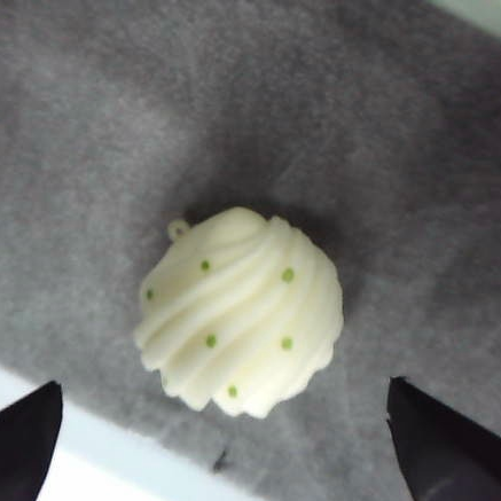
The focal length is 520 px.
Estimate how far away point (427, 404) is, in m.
0.106
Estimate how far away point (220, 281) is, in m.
0.129
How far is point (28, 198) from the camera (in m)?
0.154
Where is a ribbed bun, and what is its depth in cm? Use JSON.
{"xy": [241, 311], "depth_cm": 12.9}
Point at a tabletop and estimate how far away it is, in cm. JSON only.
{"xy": [22, 138], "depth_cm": 14.9}
